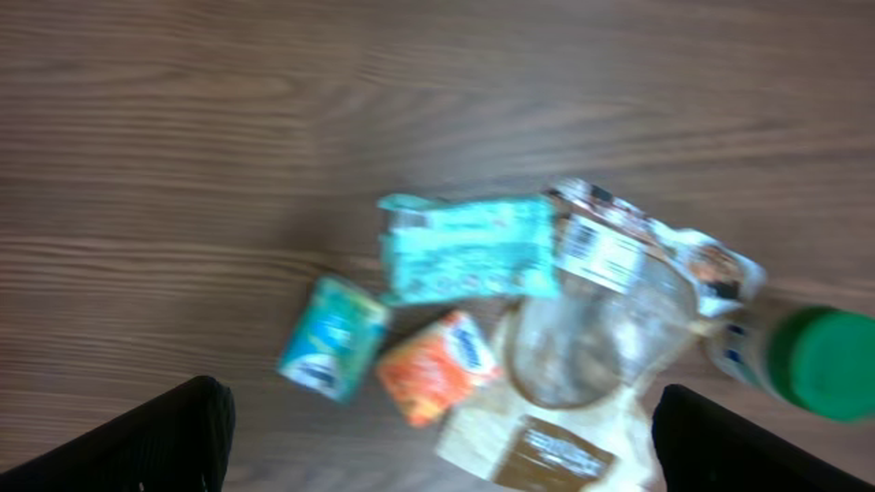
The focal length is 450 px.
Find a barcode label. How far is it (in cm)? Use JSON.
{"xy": [603, 254], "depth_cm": 30.0}
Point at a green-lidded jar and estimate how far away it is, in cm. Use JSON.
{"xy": [797, 350], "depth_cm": 25.8}
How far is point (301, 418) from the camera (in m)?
0.33
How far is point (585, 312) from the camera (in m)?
0.30
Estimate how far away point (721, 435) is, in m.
0.07
